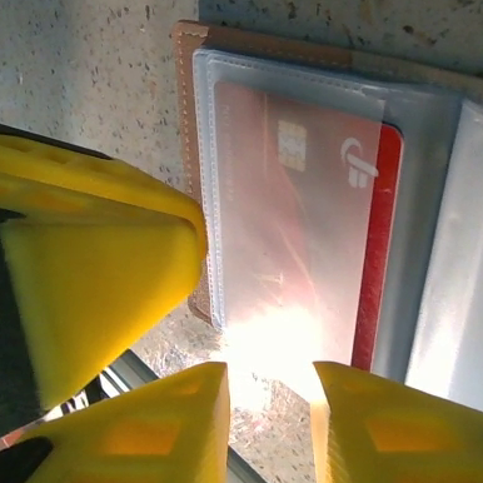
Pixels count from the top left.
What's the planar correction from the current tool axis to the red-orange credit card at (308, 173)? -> right by 0.009 m, then up by 0.029 m
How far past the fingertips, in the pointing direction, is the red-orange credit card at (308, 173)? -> approximately 0.034 m
